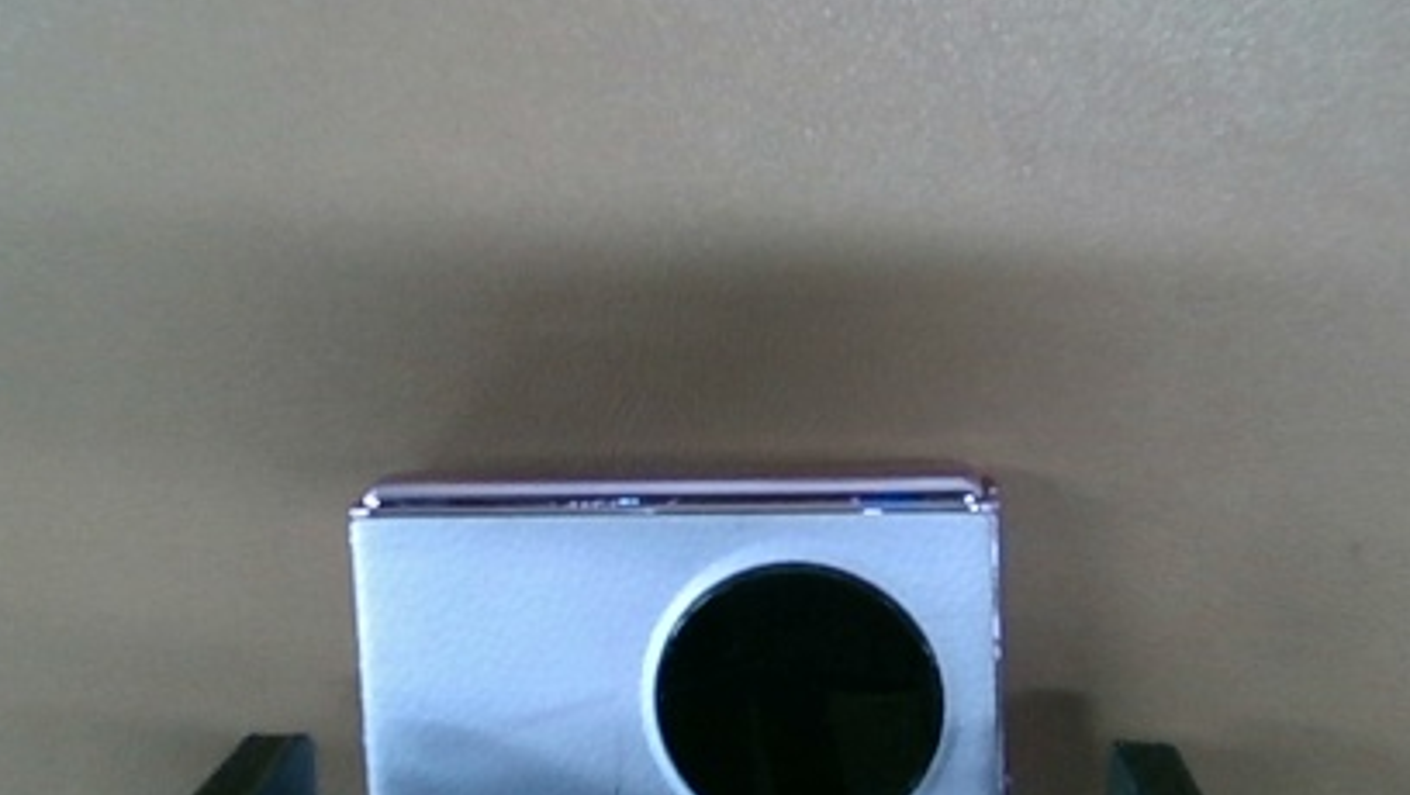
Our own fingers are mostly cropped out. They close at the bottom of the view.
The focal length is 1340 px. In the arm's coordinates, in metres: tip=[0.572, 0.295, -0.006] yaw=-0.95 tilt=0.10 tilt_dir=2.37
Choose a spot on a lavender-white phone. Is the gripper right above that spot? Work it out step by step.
Lavender-white phone: at (530, 786)
Going straight down, the gripper lands at: (714, 770)
Offset right in the picture ≈ -0.018 m
Offset up in the picture ≈ 0.006 m
Picture right, in the arm's axes = (cos(yaw), sin(yaw)) = (cos(-0.95), sin(-0.95)) = (0.582, -0.813)
Picture up, in the arm's axes = (-sin(yaw), cos(yaw)) = (0.813, 0.582)
Move = offset right * picture right + offset up * picture up = -0.018 * (0.582, -0.813) + 0.006 * (0.813, 0.582) = (-0.006, 0.018) m
New position = tip + move = (0.572, 0.295) + (-0.006, 0.018) = (0.566, 0.313) m
Distance to move = sqrt((-0.006)^2 + 0.018^2) = 0.019 m
Lined up (within 0.02 m)? 0.019 < 0.02, so yes
